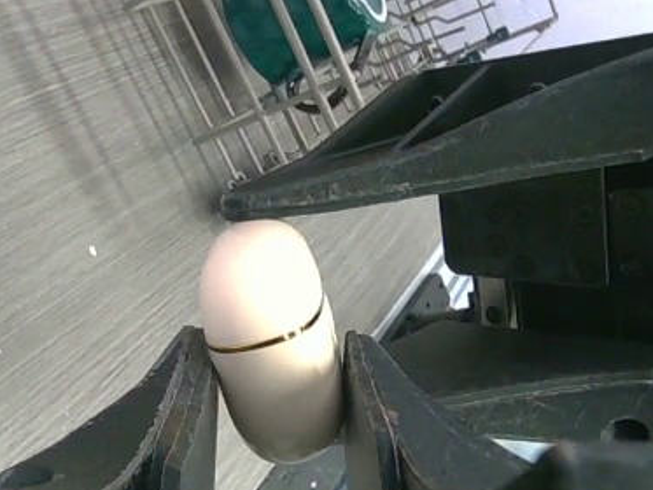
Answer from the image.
Judging by depth only, is the spot at pixel x=358, y=104 nearer to the viewer than the spot at pixel x=365, y=454? Reply YES or NO. NO
The spot at pixel x=464, y=88 is how far from the camera? Reply in plain English. Looking through the camera, the spot at pixel x=464, y=88 is about 17.1 cm away.
which one is more distant the spot at pixel x=188, y=296 or the spot at pixel x=53, y=272
Reply in plain English. In terms of distance to the camera, between the spot at pixel x=188, y=296 and the spot at pixel x=53, y=272 the larger belongs to the spot at pixel x=188, y=296.
How far back from the lens is the spot at pixel x=70, y=195? Reply in plain English. The picture puts the spot at pixel x=70, y=195 at a depth of 38.1 cm.
